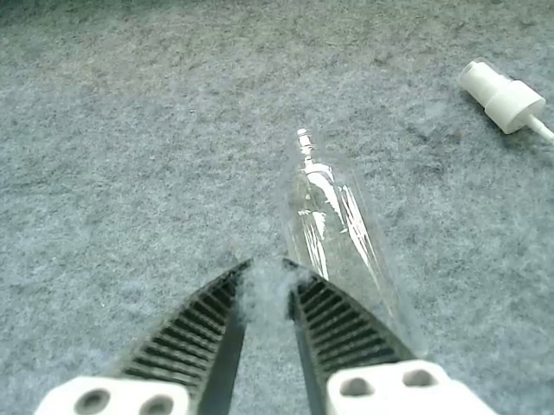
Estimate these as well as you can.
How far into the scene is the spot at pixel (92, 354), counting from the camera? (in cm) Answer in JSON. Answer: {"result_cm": 18.1}
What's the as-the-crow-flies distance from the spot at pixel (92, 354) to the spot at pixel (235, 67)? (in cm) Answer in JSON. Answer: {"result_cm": 18.3}
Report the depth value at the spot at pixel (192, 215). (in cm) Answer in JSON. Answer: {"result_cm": 20.8}
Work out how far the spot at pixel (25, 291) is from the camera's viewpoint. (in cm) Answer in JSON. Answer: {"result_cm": 19.9}
